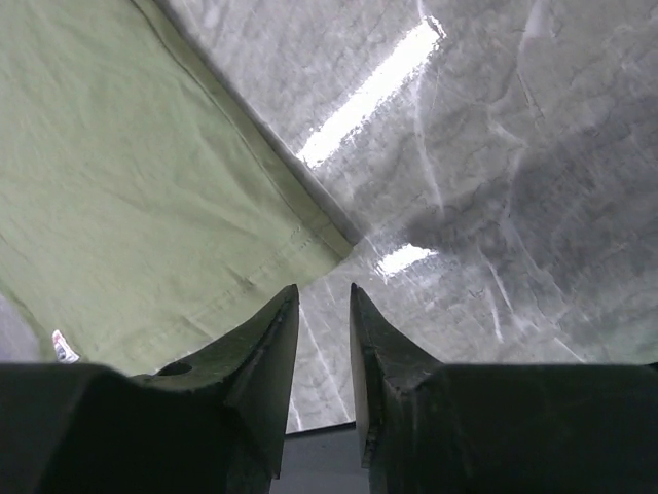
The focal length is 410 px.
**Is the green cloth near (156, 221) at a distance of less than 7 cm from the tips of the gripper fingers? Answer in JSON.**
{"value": false}

